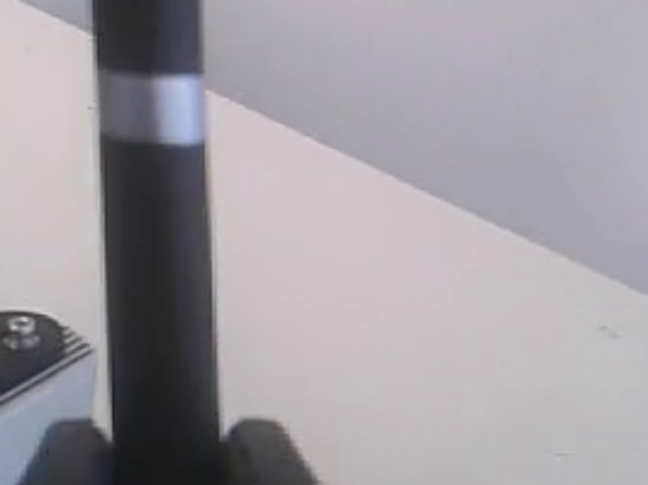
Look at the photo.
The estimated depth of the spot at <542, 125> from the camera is 67.8 centimetres.
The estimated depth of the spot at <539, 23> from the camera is 65.7 centimetres.
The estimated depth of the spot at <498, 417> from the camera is 49.6 centimetres.
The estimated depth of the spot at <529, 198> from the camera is 70.0 centimetres.
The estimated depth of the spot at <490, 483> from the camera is 45.9 centimetres.
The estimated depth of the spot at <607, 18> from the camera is 63.0 centimetres.
